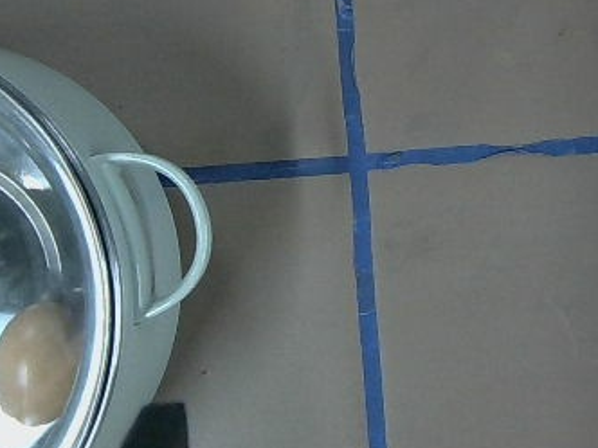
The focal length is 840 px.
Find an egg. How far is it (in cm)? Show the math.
Pixel: (36, 353)
Edges: (17, 419), (56, 303)
Apparent span = sqrt((56 - 17)**2 + (419 - 303)**2) = 122 px
Physical span ~ 5.5 cm
Depth = focal length * physical span / apparent span = 840 * 5.5 / 122 = 37.9 cm
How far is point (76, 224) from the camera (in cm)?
34.3
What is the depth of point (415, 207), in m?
0.474
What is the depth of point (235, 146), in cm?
47.1
